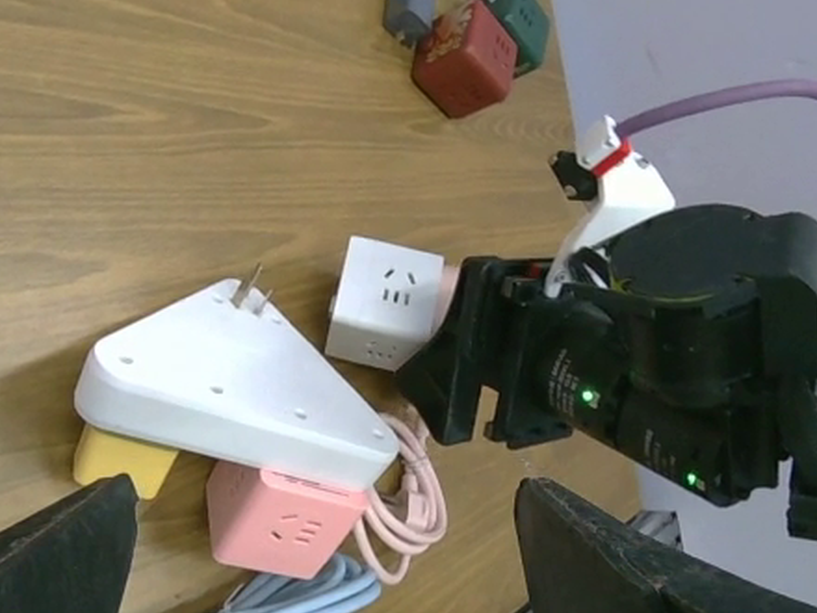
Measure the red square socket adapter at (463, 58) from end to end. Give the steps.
Real span: about 7.5 cm
Endpoints: (433, 28), (504, 99)
Span in the image = sqrt((504 - 433)^2 + (99 - 28)^2) = 100 px
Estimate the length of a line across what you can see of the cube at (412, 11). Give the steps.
Real span: about 3.6 cm
Endpoints: (385, 11), (433, 11)
Span in the image = 433 - 385 = 48 px
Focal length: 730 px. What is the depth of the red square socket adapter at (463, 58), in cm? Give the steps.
Depth = focal length * real span / span in the image = 730 * 7.5 / 100 = 54.8 cm
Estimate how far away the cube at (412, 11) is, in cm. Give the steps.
Depth = focal length * real span / span in the image = 730 * 3.6 / 48 = 54.8 cm
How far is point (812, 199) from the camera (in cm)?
66.6
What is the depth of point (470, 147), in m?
0.613
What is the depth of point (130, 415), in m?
0.299
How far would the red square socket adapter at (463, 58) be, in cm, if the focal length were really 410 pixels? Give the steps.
Depth = focal length * real span / span in the image = 410 * 7.5 / 100 = 30.8 cm
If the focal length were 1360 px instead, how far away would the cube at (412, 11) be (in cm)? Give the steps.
Depth = focal length * real span / span in the image = 1360 * 3.6 / 48 = 102.0 cm
